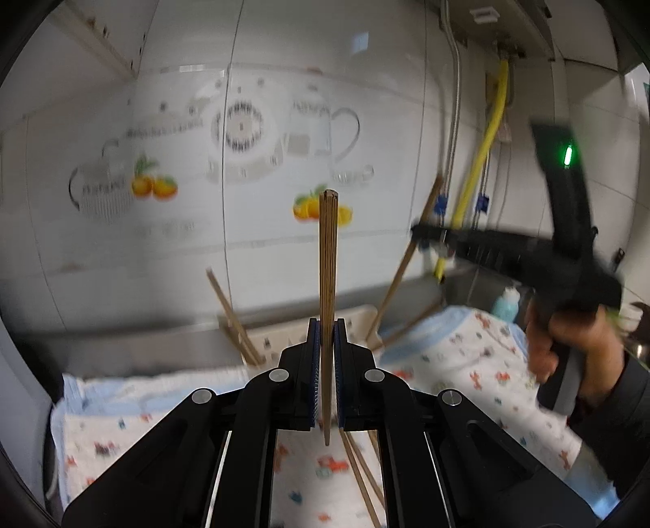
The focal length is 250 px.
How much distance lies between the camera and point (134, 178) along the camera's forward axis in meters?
0.232

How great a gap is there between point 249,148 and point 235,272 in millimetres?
178

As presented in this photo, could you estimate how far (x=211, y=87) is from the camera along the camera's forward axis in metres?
0.229

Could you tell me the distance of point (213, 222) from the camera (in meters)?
0.308

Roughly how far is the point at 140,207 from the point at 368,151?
0.342 metres

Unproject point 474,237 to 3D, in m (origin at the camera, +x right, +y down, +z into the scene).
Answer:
(0.096, -0.017, 0.144)

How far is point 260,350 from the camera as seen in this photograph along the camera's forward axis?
1.002ft

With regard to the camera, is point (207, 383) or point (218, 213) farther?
point (207, 383)

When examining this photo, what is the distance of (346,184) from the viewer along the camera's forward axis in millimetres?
372

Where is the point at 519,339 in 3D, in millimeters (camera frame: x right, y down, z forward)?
(472, 189, 460)

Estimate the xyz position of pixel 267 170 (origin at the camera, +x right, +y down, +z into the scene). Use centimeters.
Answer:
(-8.1, -12.3, 31.2)

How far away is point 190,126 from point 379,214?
328 millimetres

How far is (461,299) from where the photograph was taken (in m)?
0.645

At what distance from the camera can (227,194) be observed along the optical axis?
302 mm

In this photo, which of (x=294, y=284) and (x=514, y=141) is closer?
(x=294, y=284)

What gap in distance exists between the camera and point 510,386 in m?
0.363

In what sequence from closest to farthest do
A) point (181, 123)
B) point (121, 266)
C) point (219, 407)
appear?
point (219, 407), point (181, 123), point (121, 266)

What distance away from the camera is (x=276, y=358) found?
32.0cm

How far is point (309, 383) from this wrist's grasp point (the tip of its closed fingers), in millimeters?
54

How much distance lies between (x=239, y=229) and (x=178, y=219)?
88mm

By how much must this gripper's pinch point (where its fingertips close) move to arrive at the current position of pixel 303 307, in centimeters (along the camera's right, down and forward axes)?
(-4.0, 3.9, 28.0)

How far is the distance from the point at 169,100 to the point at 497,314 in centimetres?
76.1

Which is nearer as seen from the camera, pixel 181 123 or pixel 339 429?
pixel 181 123

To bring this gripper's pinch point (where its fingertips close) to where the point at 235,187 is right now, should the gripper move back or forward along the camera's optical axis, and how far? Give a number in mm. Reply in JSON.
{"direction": "forward", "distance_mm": 172}

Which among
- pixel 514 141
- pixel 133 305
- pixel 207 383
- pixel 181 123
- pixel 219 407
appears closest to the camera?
pixel 219 407

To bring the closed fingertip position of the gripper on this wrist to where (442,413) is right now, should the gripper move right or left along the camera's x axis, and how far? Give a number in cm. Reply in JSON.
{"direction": "right", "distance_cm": 3.3}

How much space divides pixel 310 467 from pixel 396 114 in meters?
0.548
